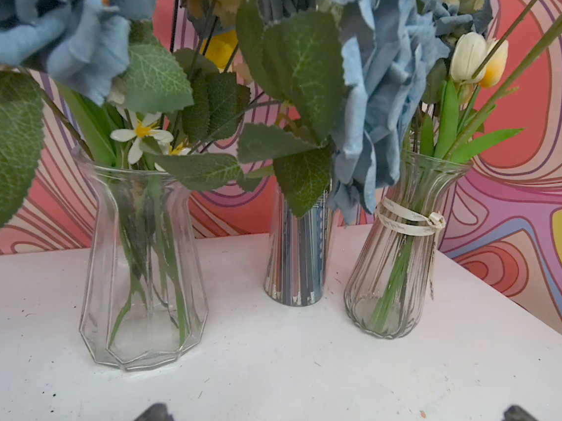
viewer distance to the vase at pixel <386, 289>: 392 mm
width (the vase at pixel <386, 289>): 77 mm
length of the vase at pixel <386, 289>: 209 mm
